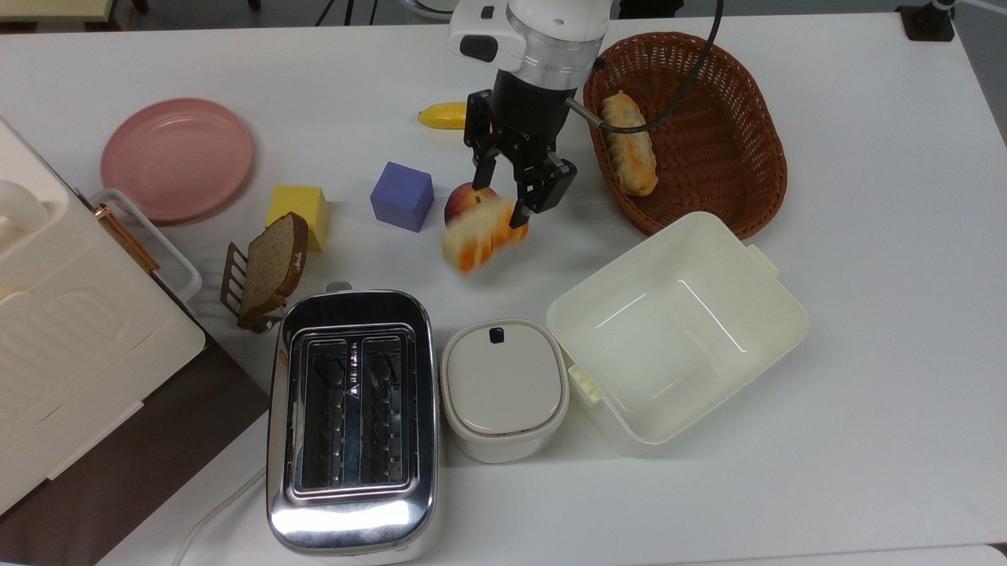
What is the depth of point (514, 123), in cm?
64.4
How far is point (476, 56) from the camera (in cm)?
60.2
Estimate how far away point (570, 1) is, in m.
0.551
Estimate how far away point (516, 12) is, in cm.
58.2
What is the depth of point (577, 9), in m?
0.557
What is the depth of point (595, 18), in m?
0.569
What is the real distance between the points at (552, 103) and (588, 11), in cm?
9.0
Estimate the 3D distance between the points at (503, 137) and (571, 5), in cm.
17.3
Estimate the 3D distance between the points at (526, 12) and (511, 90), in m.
0.074
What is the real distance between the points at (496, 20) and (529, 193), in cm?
17.7
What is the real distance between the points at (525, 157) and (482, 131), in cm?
8.8
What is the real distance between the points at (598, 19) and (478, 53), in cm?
10.4
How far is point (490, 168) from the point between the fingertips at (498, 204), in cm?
4.0
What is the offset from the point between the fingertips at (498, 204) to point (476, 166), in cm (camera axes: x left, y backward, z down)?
2.3, 1.4, -4.0
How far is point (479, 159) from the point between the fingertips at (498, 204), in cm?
5.5
